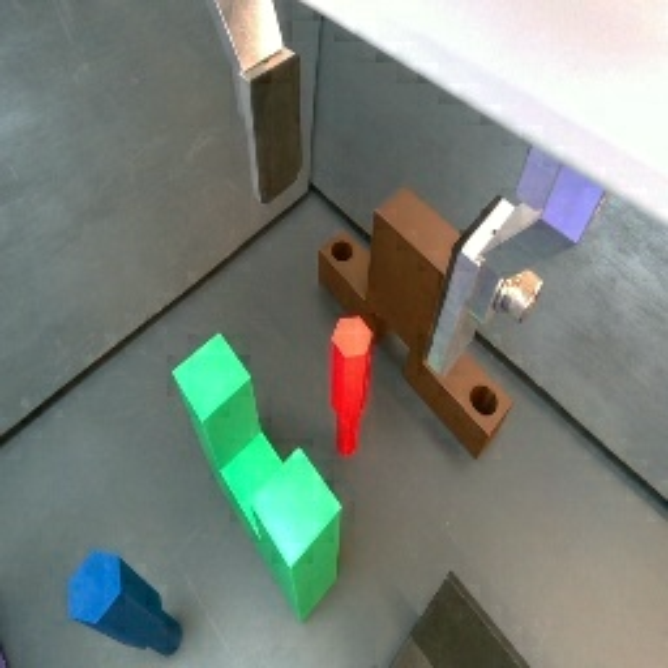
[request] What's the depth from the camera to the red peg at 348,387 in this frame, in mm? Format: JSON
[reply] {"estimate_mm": 237}
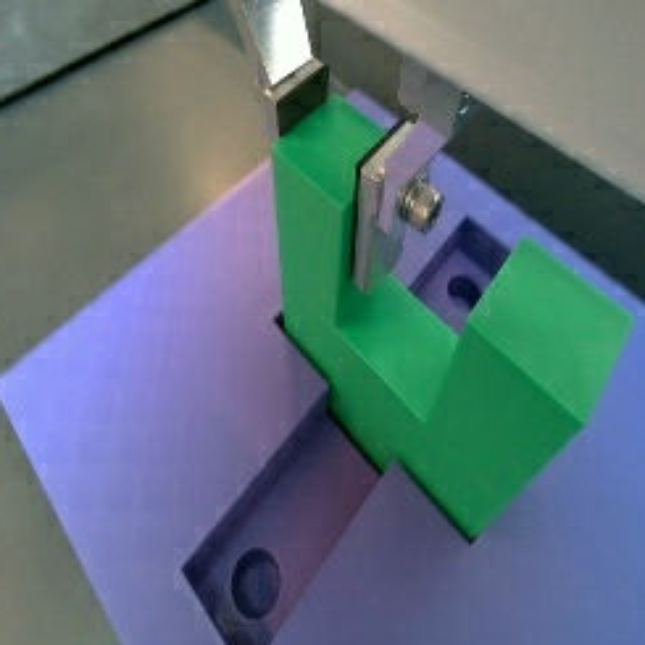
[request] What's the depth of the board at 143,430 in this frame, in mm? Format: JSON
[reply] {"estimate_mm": 159}
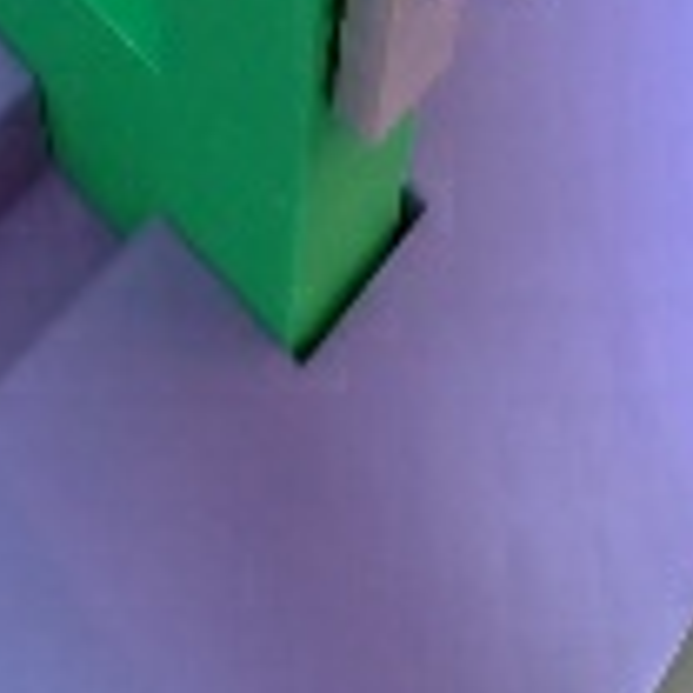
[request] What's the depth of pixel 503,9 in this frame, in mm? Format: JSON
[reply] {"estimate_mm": 207}
